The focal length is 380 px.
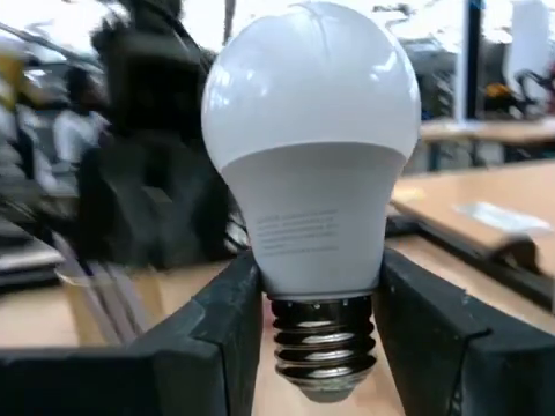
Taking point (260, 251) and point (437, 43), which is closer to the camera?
point (260, 251)

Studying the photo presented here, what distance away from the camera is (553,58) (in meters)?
3.159

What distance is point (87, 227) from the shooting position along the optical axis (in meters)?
0.170

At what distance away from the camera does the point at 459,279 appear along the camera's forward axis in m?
0.455

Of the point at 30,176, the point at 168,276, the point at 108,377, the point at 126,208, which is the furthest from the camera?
the point at 168,276

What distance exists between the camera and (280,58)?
0.274ft

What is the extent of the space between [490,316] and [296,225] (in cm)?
4.4

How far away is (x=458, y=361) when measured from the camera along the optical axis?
62 millimetres

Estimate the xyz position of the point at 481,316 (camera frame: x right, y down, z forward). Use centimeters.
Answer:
(3.6, 1.9, 6.6)

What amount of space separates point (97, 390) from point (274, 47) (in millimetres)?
73

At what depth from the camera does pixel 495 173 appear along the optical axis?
108.5 centimetres

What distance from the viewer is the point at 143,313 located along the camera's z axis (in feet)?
1.115

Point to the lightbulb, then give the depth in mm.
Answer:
(311, 150), 85 mm

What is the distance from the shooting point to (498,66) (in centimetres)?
321.2

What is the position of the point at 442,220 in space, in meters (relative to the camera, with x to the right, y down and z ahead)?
(0.304, 0.022, 0.694)

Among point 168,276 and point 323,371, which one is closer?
point 323,371

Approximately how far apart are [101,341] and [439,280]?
0.318 m

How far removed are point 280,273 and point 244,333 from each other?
0.020 metres
